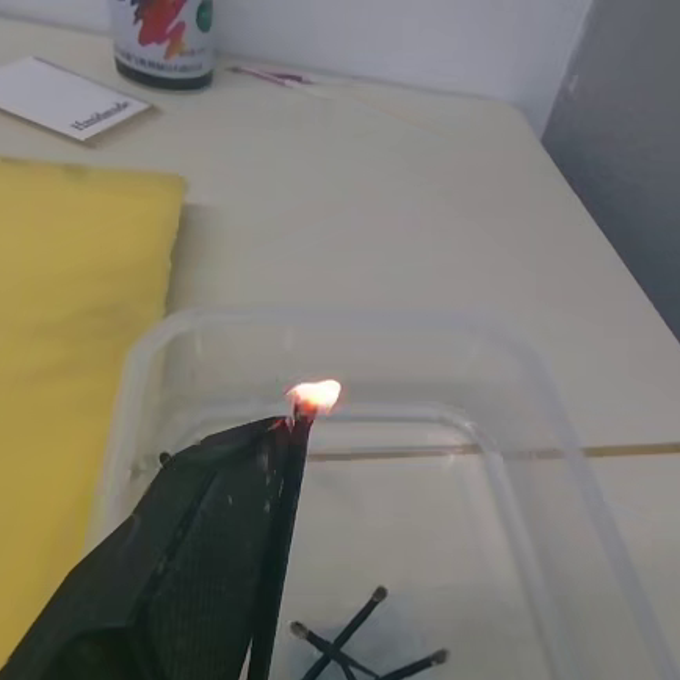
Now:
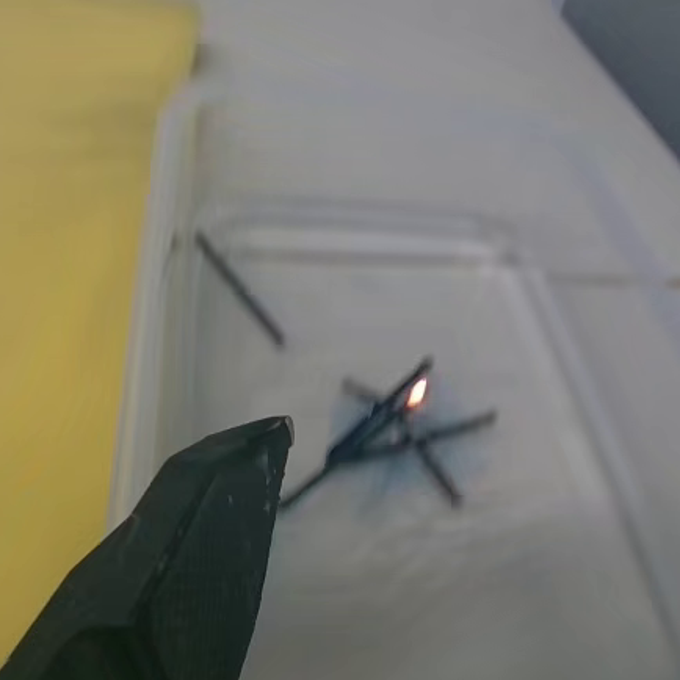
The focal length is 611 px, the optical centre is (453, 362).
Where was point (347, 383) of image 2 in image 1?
[297, 624]
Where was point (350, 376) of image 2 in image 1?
[301, 620]
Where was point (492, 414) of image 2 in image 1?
[443, 653]
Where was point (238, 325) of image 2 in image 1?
hidden
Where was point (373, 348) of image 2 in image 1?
[327, 575]
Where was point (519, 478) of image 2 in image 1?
out of view
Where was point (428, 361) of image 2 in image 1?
[381, 593]
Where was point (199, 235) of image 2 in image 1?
[161, 454]
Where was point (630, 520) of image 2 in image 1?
out of view
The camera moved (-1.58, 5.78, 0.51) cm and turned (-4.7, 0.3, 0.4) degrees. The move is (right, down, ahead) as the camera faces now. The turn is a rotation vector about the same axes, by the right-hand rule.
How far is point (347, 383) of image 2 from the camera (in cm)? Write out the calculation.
Match in image 1: (297, 624)
Lens distortion: small
With the camera's turn undone = (297, 624) rotated by (4.7, -0.3, -0.4) degrees = (300, 568)
Parallax in y = 568 − 383 = 185 px
Pixels from centre = 568 − 362 = 206 px
Depth = (focal length × move down − pixels from centre × move ahead) ÷ parallax = (611 × 5.78 − 206 × 0.51) ÷ 185 = (3531.58 − 105.06) ÷ 185 = 3426.52 ÷ 185 = 18.5 cm
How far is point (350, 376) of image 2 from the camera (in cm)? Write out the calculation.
Match in image 1: (301, 620)
Lens distortion: small
With the camera's turn undone = (301, 620) rotated by (4.7, -0.3, -0.4) degrees = (304, 564)
Parallax in y = 564 − 376 = 188 px
Pixels from centre = 564 − 362 = 202 px
Depth = (focal length × move down − pixels from centre × move ahead) ÷ parallax = (611 × 5.78 − 202 × 0.51) ÷ 188 = (3531.58 − 103.02) ÷ 188 = 3428.56 ÷ 188 = 18.2 cm
